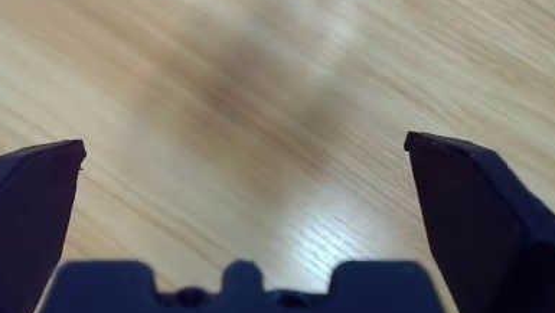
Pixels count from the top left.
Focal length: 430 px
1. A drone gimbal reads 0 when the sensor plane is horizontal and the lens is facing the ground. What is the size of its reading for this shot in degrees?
1
